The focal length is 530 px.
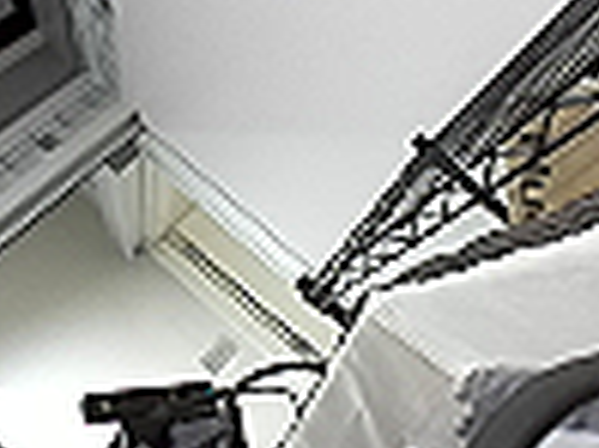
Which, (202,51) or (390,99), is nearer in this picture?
(390,99)

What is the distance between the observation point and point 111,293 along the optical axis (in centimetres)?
293.7

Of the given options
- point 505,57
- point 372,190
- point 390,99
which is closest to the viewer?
point 505,57

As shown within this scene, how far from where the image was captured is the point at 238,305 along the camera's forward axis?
2.936 m

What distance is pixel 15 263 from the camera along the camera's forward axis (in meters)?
2.853

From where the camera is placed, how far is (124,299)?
2942 millimetres

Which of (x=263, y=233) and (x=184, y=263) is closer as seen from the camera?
(x=263, y=233)

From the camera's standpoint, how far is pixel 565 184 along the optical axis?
504mm

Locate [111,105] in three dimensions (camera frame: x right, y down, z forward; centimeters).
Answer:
(-55.3, -35.2, 165.4)

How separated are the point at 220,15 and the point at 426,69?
454 mm

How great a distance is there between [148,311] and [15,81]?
5.283ft

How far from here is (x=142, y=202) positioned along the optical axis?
2.354 meters

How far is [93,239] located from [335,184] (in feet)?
6.943

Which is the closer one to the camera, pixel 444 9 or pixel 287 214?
pixel 444 9

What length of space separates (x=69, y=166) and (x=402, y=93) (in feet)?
3.575

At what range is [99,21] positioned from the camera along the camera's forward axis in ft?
4.480

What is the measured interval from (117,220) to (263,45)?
5.102ft

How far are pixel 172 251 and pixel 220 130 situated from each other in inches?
63.43

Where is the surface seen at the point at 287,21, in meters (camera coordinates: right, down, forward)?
(-0.019, -0.356, 0.939)

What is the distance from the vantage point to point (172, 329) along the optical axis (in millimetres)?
2957

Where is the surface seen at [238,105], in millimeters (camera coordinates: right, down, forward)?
(-137, -274, 1254)

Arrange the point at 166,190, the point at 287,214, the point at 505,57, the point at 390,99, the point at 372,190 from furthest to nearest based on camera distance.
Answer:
1. the point at 166,190
2. the point at 287,214
3. the point at 372,190
4. the point at 390,99
5. the point at 505,57

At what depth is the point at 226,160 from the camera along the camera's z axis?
151.4 centimetres
